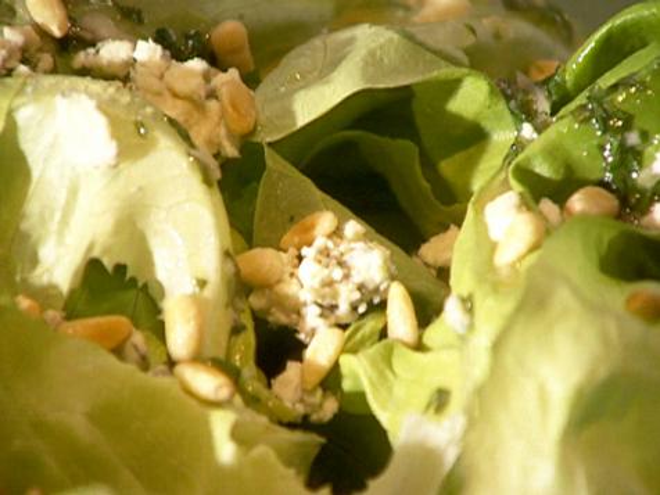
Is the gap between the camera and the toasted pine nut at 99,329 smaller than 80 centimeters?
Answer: yes
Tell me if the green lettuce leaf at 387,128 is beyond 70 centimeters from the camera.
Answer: no
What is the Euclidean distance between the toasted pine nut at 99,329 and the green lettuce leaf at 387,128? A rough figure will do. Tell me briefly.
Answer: Estimated: 9 centimeters.
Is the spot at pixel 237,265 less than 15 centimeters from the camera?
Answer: no
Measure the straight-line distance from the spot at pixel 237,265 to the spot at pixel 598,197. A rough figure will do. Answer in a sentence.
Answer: The distance is about 7 centimeters.
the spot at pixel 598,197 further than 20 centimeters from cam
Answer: yes
